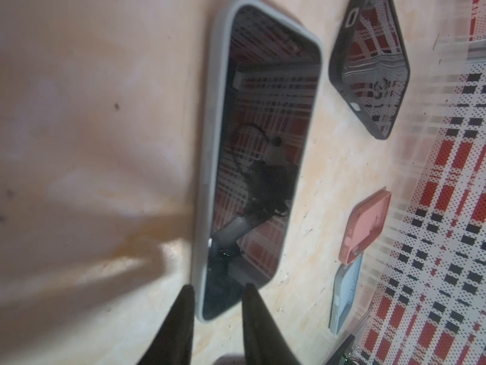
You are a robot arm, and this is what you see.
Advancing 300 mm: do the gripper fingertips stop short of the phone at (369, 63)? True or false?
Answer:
False
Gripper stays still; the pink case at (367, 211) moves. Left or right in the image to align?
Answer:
left
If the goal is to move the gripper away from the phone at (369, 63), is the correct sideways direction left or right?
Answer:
left
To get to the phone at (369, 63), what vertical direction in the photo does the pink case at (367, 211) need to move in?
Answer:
up
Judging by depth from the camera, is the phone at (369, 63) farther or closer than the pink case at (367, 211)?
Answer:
closer
